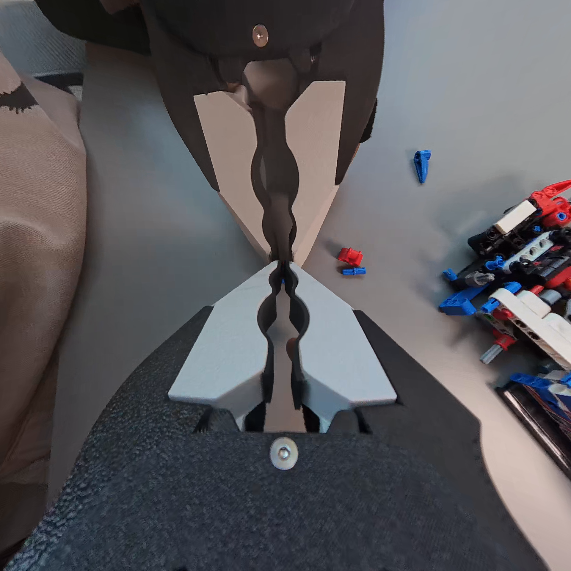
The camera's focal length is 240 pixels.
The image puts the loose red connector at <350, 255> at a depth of 16 cm.
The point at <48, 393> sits 17 cm from the camera.
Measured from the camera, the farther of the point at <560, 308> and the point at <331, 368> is the point at <560, 308>.
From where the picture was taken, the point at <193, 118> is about 11 cm away.
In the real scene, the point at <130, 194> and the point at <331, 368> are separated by 19 cm, point to point.
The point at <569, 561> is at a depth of 15 cm.
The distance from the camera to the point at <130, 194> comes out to 18 cm.
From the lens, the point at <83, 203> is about 17 cm away.
